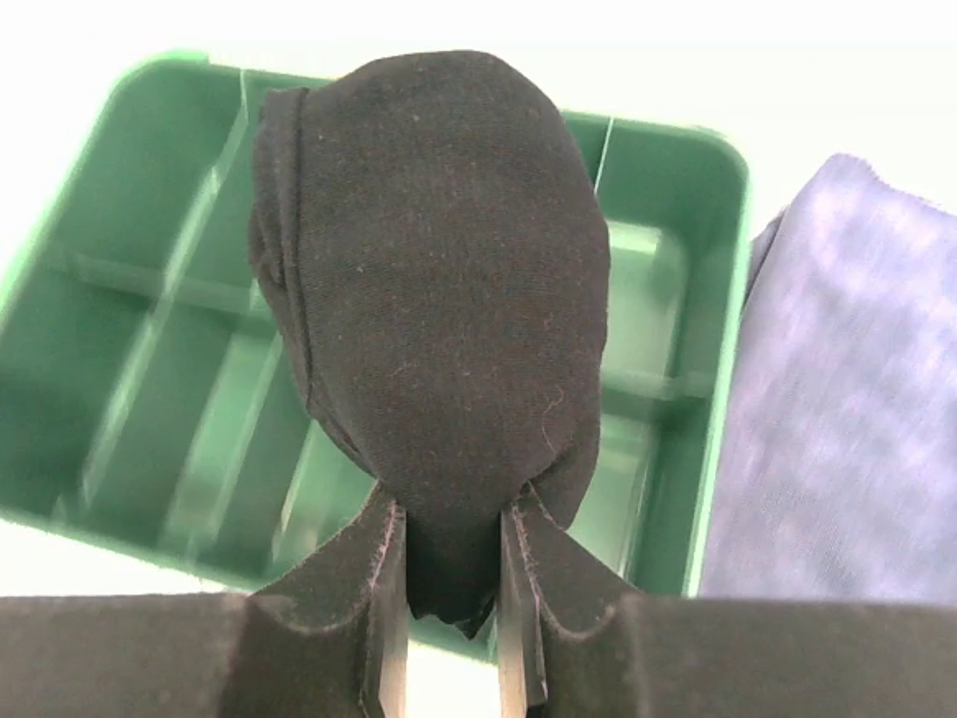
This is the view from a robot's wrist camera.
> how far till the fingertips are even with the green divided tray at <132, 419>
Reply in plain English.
Moving straight along its axis, the tool tip reaches the level of the green divided tray at <132, 419> after 9.2 centimeters.
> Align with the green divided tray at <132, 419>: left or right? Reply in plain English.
The green divided tray at <132, 419> is positioned to the gripper's left.
